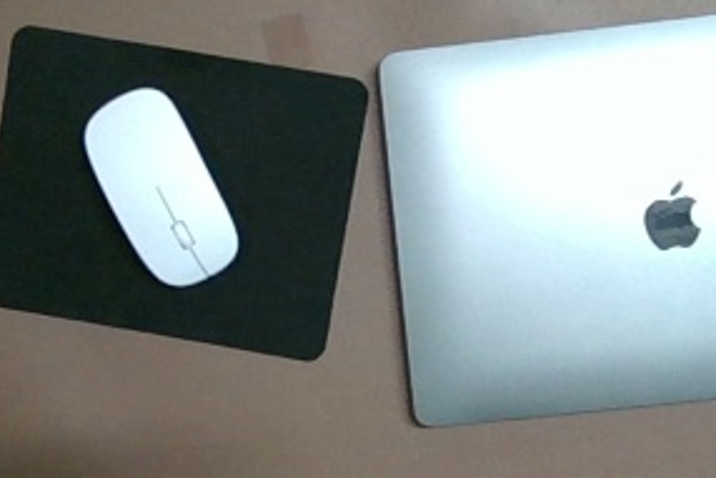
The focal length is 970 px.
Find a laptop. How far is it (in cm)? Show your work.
Pixel: (672, 211)
Endpoints: (657, 22), (695, 398)
Span in the image = sqrt((695 - 657)^2 + (398 - 22)^2) = 378 px
Physical span ≈ 20.9 cm
Distance = focal length * physical span / span in the image = 970 * 20.9 / 378 = 53.6 cm
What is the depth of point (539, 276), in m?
0.545
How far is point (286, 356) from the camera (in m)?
0.565
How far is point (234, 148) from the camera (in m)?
0.552
